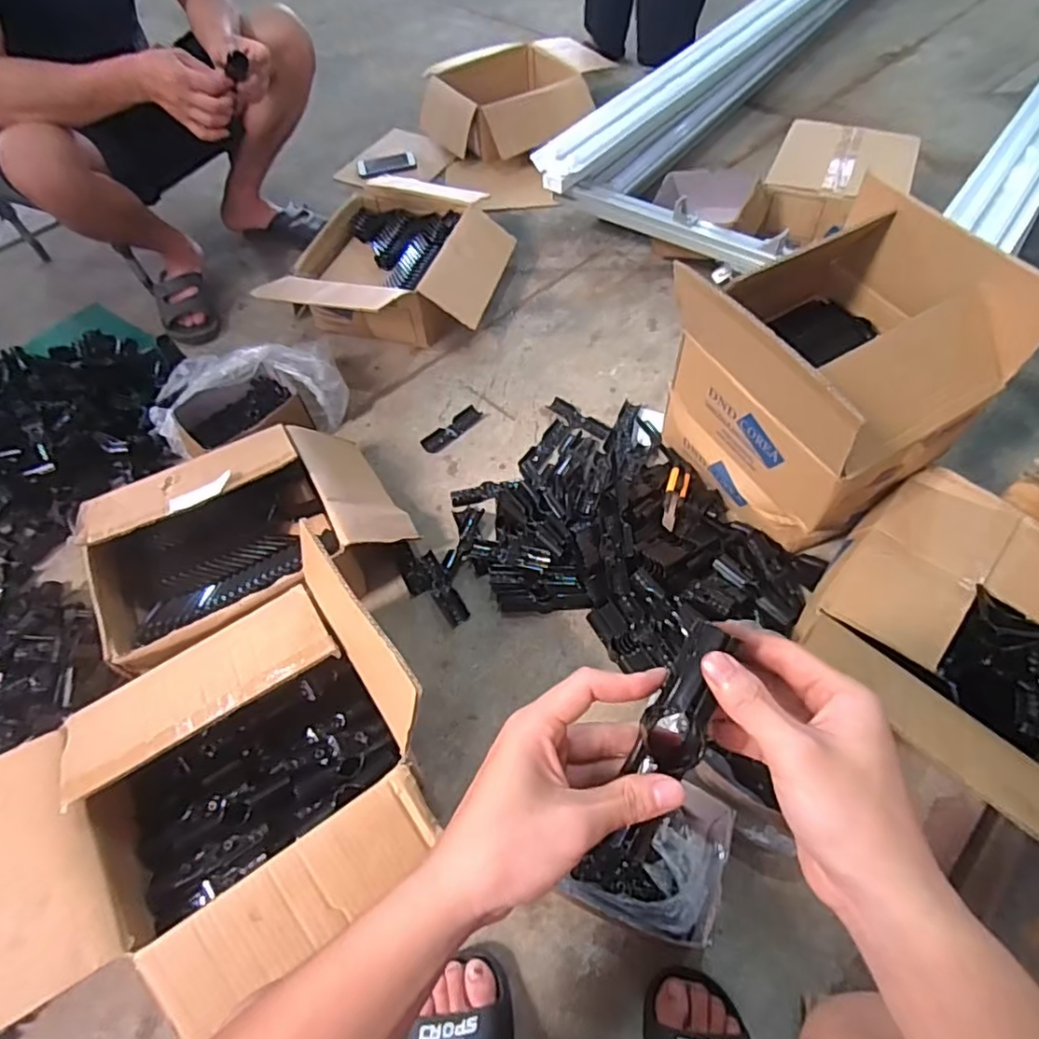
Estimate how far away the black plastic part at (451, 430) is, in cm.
114.4
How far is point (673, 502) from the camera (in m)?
0.946
